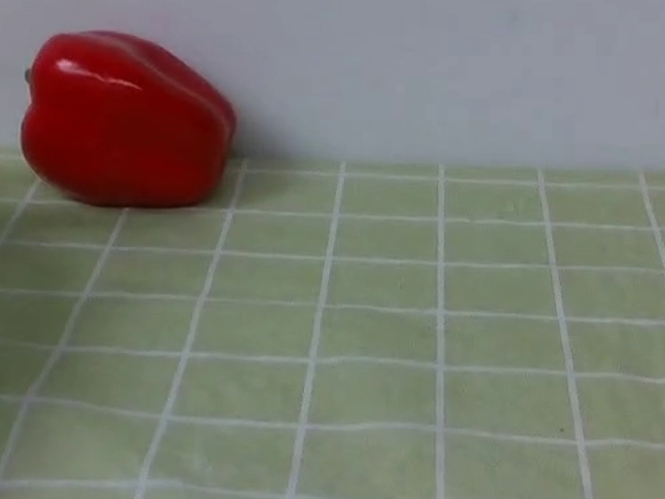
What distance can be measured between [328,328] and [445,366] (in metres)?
0.043

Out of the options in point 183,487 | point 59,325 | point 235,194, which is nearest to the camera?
point 183,487

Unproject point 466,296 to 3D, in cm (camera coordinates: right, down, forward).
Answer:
(4.6, 1.6, 41.4)

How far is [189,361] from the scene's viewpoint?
0.372 m

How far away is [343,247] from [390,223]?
2.7cm

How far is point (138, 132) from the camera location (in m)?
0.457

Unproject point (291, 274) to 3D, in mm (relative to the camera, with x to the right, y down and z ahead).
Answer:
(-15, 9, 428)

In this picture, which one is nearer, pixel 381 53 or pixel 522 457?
pixel 522 457

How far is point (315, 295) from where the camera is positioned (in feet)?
1.357

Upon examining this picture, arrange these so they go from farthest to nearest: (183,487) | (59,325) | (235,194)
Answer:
(235,194) → (59,325) → (183,487)

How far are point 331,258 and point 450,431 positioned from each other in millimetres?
116

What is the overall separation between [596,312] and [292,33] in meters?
0.183

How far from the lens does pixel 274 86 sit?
52.1 cm

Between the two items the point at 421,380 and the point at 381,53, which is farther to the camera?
the point at 381,53

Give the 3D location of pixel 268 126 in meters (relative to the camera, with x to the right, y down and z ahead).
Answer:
(-0.028, -0.054, 0.532)

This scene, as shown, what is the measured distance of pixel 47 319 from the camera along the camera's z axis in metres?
0.395

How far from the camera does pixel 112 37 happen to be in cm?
47.4

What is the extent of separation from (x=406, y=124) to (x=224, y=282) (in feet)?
0.465

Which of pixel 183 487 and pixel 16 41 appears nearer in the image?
pixel 183 487

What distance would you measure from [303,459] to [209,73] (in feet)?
0.787

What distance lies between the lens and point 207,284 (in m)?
0.418

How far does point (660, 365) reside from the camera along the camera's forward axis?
376 mm

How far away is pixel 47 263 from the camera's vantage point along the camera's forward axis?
43.0 cm
